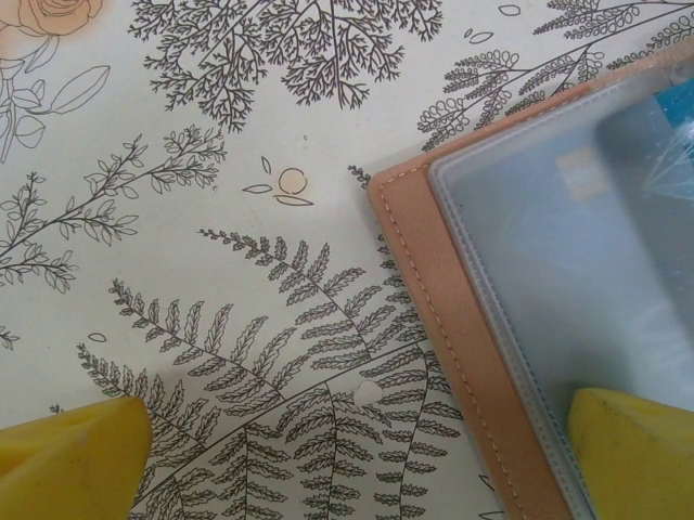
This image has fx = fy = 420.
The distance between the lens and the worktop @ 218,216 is 11.3 centimeters.
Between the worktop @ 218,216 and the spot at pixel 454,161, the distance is 6.3 centimeters.
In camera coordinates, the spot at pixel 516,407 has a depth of 10.1 centimeters.
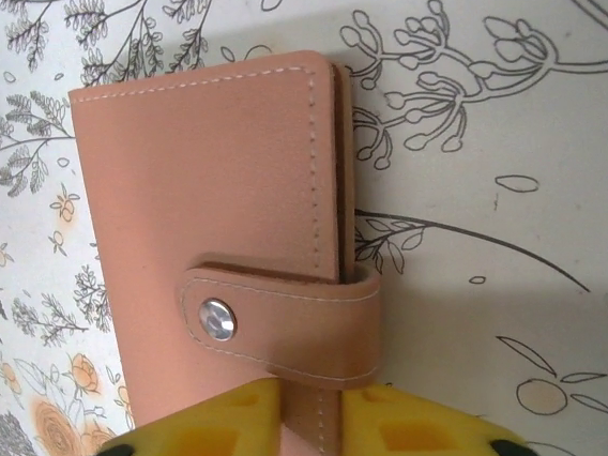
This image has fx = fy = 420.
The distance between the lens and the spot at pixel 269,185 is 8.0 centimeters.
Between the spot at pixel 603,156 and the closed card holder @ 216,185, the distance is 6.9 centimeters.
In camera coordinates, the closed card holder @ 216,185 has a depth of 8.7 centimeters.
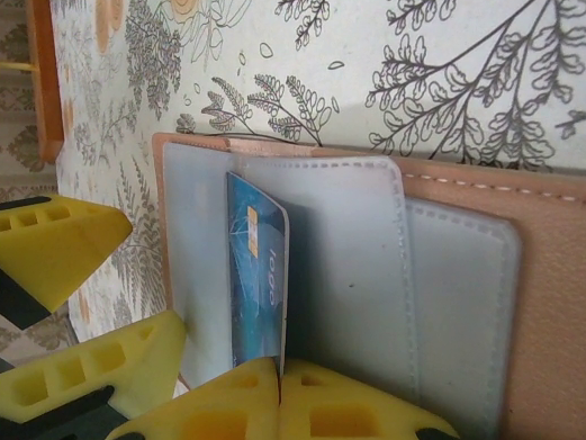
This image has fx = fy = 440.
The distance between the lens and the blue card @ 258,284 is 11.2 centimeters.
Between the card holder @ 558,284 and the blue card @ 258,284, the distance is 6.9 centimeters.
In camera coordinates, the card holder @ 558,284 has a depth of 5.8 centimeters.
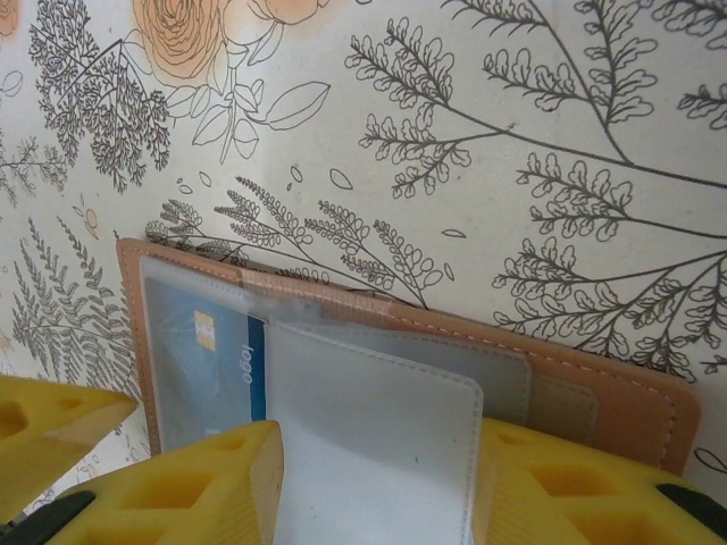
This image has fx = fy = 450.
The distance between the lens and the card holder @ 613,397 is 7.9 centimeters.
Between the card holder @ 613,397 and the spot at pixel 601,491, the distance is 1.9 centimeters.
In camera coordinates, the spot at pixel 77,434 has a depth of 12.9 centimeters.
